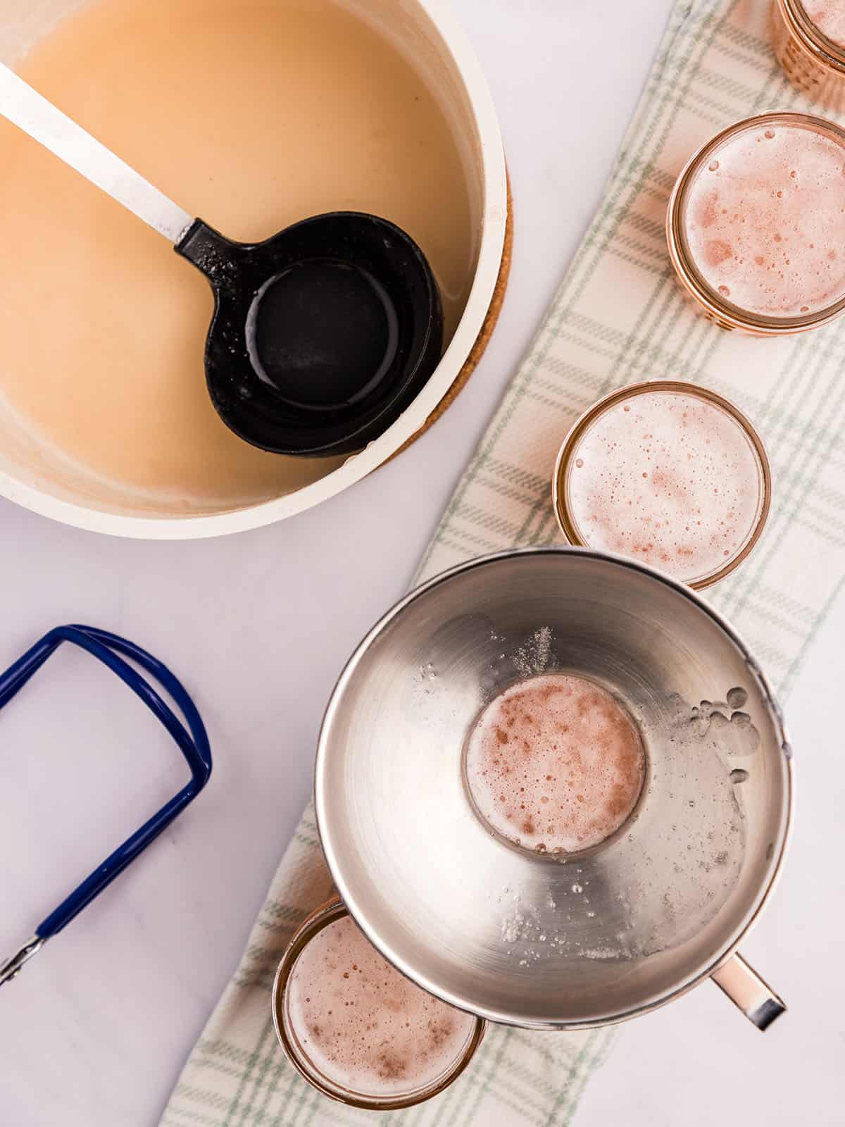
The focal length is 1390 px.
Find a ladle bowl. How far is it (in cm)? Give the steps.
Pixel: (318, 332)
Edges: (205, 375), (435, 287)
Span in pixels = sqrt((435 - 205)^2 + (375 - 287)^2) = 246 px
True span: about 8.1 cm
Distance from the camera = focal length * true span / span in pixels = 1390 * 8.1 / 246 = 45.8 cm
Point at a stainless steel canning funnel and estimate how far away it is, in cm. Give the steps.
Pixel: (512, 890)
Edges: (388, 613), (766, 1023)
Span in pixels = sqrt((766 - 388)^2 + (1023 - 613)^2) = 558 px
True span: about 17.0 cm
Distance from the camera = focal length * true span / span in pixels = 1390 * 17.0 / 558 = 42.3 cm
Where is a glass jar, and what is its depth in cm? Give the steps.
Pixel: (673, 484)
Edges: (560, 450), (767, 513)
Span in pixels = sqrt((767 - 560)^2 + (513 - 450)^2) = 216 px
True span: about 7.1 cm
Distance from the camera = focal length * true span / span in pixels = 1390 * 7.1 / 216 = 45.7 cm
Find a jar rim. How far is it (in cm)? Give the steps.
Pixel: (672, 389)
Edges: (563, 443), (771, 490)
Span in pixels = sqrt((771 - 563)^2 + (490 - 443)^2) = 213 px
True span: about 6.9 cm
Distance from the camera = focal length * true span / span in pixels = 1390 * 6.9 / 213 = 45.0 cm
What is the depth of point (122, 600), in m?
0.49
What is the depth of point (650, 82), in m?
0.46
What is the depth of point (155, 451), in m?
0.47
